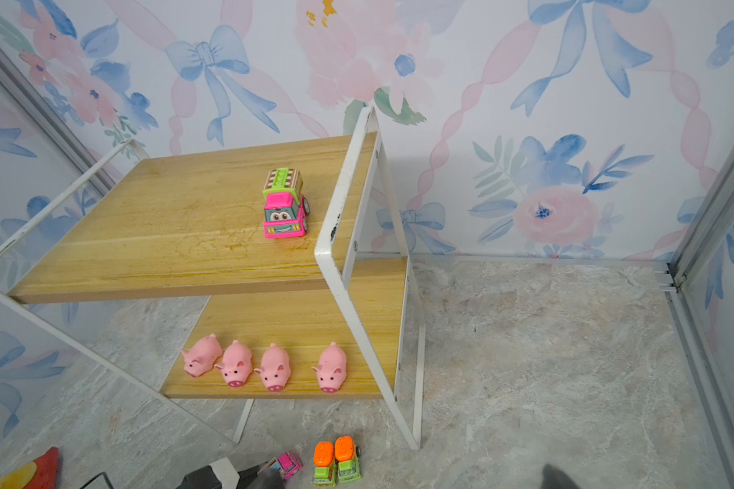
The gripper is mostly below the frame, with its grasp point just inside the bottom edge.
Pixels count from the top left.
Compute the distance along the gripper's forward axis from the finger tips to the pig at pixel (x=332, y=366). Around 23.3 centimetres.
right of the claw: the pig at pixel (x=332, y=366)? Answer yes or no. No.
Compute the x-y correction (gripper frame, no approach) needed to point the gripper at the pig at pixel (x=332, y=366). Left by 8.3 centimetres; down by 14.4 centimetres.
